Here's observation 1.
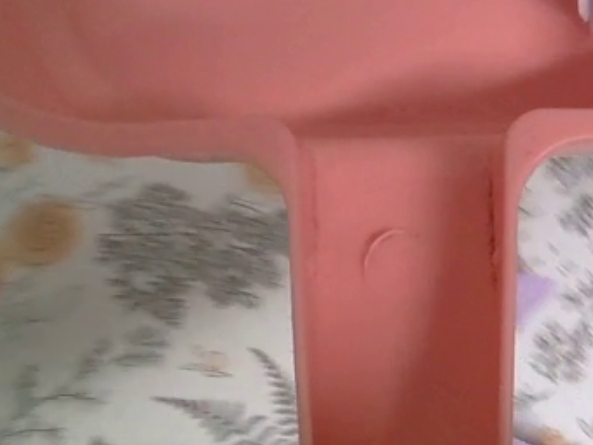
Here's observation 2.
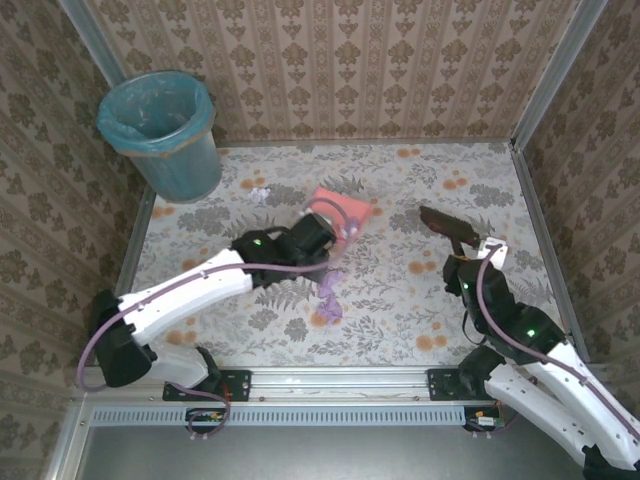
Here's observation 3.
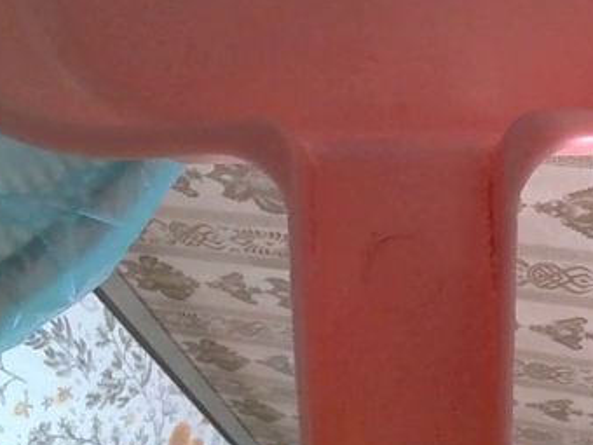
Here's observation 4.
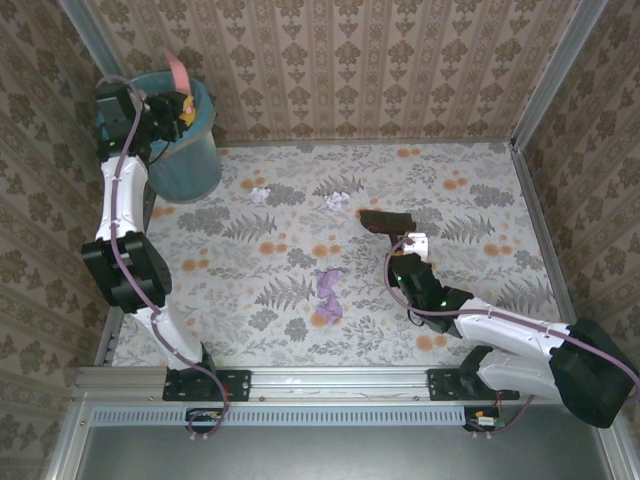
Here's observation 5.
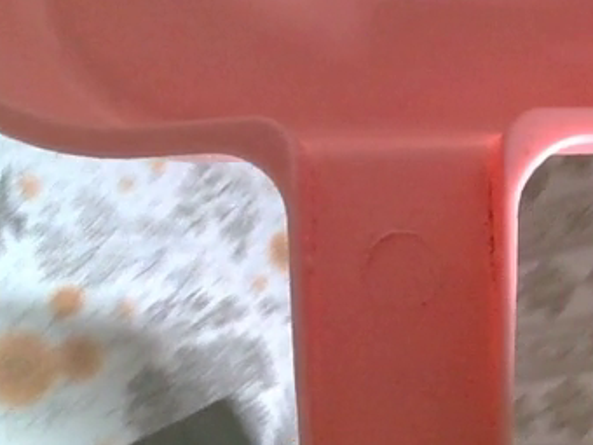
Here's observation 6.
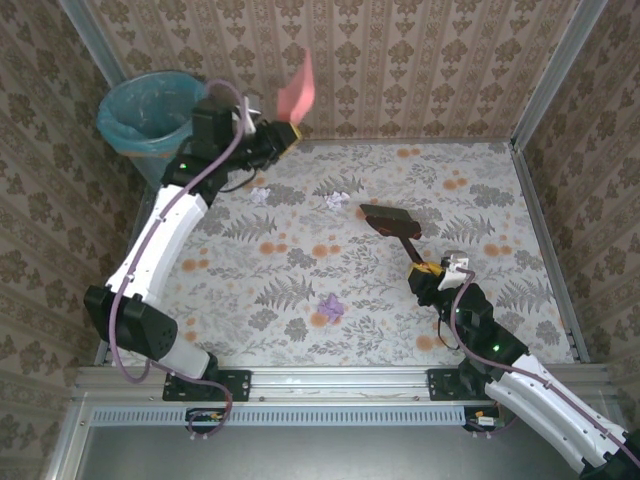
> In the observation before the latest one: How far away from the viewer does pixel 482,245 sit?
72 mm
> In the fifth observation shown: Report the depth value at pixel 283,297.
651 mm
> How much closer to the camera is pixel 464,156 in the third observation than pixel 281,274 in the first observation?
208 mm
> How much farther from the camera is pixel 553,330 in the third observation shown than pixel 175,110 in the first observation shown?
368 mm
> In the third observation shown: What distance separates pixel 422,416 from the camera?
75 mm
